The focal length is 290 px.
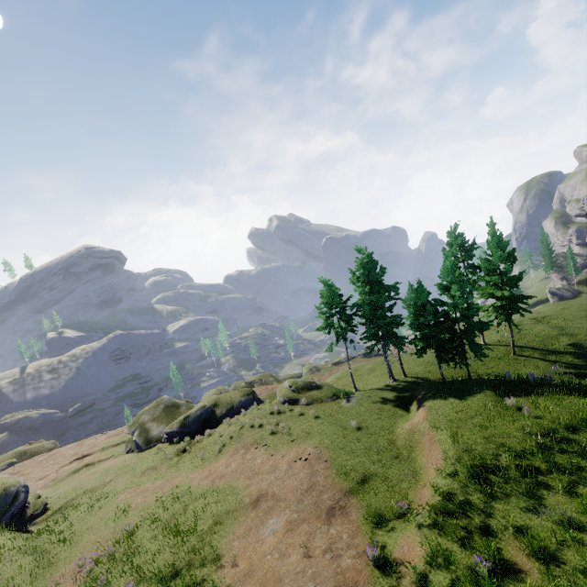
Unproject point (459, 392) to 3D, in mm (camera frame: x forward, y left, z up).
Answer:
(21094, -11898, -7086)

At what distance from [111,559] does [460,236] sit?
3931cm

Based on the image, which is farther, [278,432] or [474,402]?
[278,432]

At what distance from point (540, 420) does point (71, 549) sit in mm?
32059

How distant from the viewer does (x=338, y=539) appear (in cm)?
1405

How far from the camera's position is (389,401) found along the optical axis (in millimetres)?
25453

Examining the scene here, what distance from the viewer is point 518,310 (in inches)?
1021

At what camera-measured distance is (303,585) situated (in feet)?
39.4

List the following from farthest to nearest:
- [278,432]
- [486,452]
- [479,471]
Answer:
[278,432] > [486,452] > [479,471]

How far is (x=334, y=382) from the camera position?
3712 cm

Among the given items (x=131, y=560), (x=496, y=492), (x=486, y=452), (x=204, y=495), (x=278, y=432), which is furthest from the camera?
(x=278, y=432)

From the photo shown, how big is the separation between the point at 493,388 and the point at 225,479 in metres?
20.9

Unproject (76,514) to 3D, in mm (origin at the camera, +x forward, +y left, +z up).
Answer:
(27078, 20012, -20351)

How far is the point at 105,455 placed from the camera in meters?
42.3

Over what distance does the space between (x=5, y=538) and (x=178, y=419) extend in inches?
626

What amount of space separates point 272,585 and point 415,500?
8.00 m

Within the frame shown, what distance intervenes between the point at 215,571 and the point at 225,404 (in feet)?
67.9

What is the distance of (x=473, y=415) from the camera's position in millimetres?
18094

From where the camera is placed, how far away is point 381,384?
29.7 metres

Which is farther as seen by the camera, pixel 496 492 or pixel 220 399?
pixel 220 399

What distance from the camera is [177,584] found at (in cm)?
1441

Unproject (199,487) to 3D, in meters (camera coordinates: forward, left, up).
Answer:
(22.77, 7.29, -15.05)

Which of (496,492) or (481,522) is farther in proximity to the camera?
(496,492)
